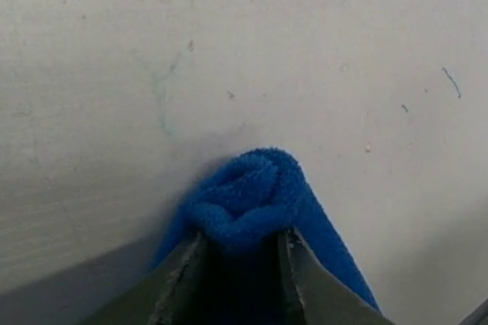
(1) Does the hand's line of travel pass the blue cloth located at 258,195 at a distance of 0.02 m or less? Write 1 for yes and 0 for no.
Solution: 1
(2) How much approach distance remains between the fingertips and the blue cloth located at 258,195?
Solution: The remaining forward travel before the fingers are even with the blue cloth located at 258,195 is 0.007 m.
